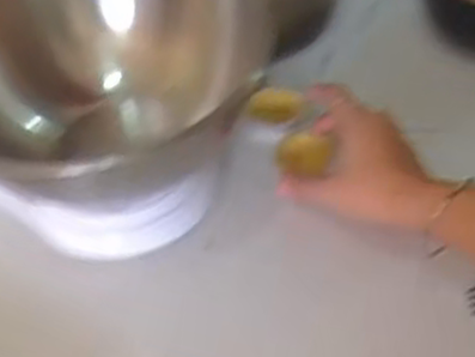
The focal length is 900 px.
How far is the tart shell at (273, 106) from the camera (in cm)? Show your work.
Edge pixels: (249, 101), (304, 111)
True size ≈ 4.5 cm
Size in the image = √((304 − 249)² + (111 − 101)²) = 56 px
Distance = focal length × true size ÷ size in the image = 900 × 4.5 ÷ 56 = 72.3 cm
